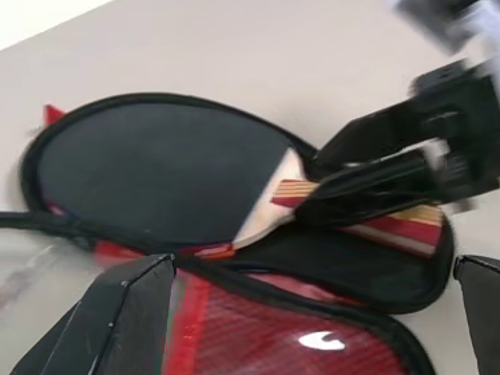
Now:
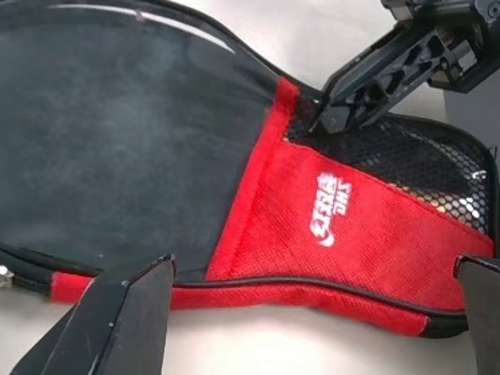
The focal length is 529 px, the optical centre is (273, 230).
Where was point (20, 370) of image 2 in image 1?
on the gripper
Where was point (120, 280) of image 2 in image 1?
on the gripper
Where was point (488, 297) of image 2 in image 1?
on the gripper
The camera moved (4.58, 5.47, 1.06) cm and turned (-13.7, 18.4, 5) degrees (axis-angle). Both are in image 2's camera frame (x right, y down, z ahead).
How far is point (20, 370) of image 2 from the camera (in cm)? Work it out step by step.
In image 1: it moves with the camera, so can't triangulate
Depth ≈ 6.5 cm
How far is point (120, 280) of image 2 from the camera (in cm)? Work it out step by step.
In image 1: it moves with the camera, so can't triangulate
Depth ≈ 8.0 cm
